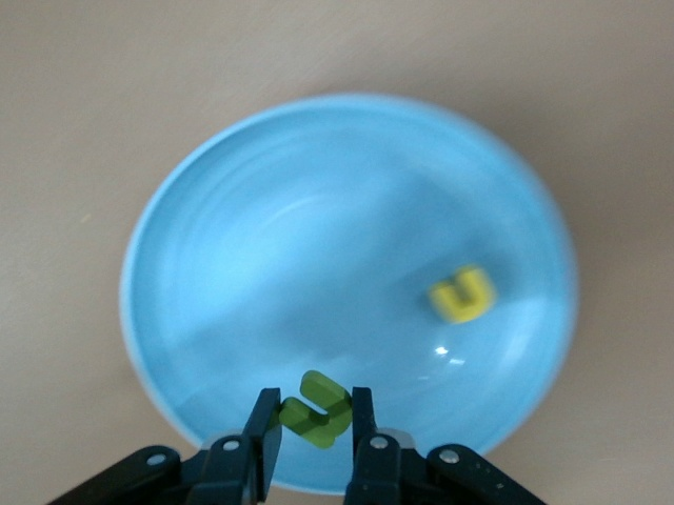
Question: Looking at this photo, which side of the olive-green arch at (336,420) holds the yellow arch at (462,294), right or left?
[A] left
[B] right
Answer: B

Question: An arrow drawn on the photo from the yellow arch at (462,294) to the olive-green arch at (336,420) points which way horizontally, left or right?
[A] left
[B] right
Answer: A

Question: Reading the image line by line, starting at the top like a page of text, which of the olive-green arch at (336,420) or the yellow arch at (462,294) comes later?
[A] the olive-green arch
[B] the yellow arch
Answer: A

Question: If the items were numbered upward starting from the bottom of the picture, which of the yellow arch at (462,294) or the olive-green arch at (336,420) gets the larger number?
[A] the yellow arch
[B] the olive-green arch
Answer: A

